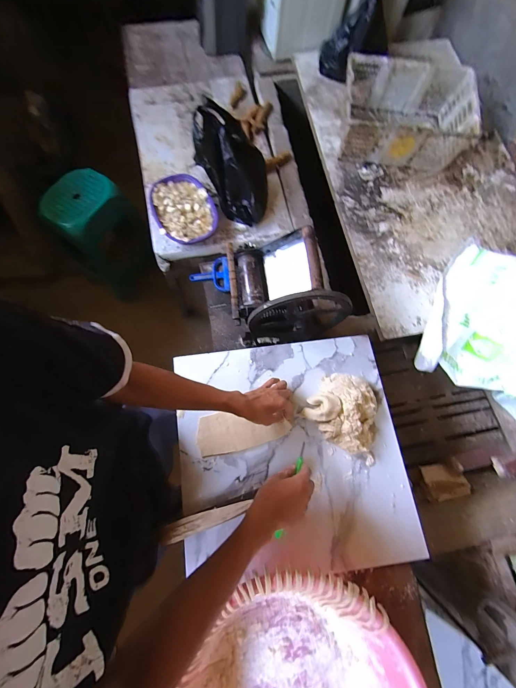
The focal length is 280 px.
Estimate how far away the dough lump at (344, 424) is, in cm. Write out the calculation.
Endpoints: (346, 373), (347, 453)
Real size: about 17.7 cm
Size in pixels = sqrt((347 - 346)^2 + (453 - 373)^2) = 80 px
Depth = focal length * real size / size in pixels = 280 * 17.7 / 80 = 62.0 cm
